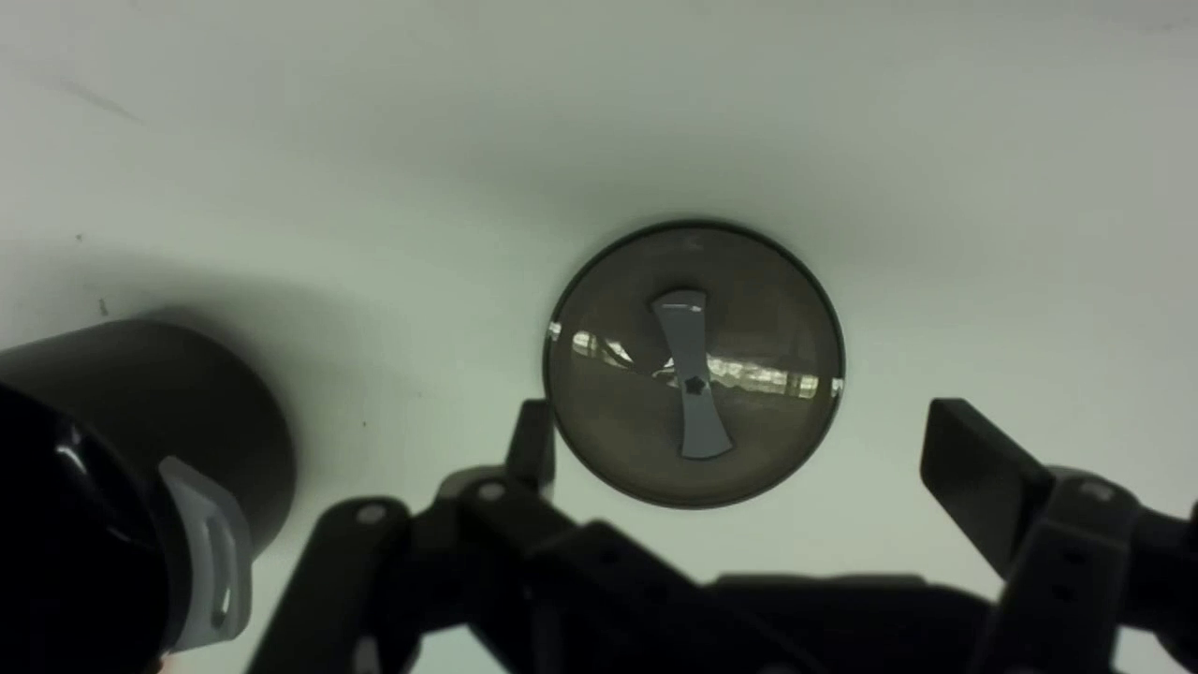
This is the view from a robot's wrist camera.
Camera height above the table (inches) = 10
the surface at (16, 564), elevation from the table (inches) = 2
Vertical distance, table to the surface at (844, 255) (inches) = 0
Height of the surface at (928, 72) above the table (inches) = 0
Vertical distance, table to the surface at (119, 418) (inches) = 3
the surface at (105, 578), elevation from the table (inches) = 1
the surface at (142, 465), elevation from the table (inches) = 3
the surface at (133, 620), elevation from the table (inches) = 2
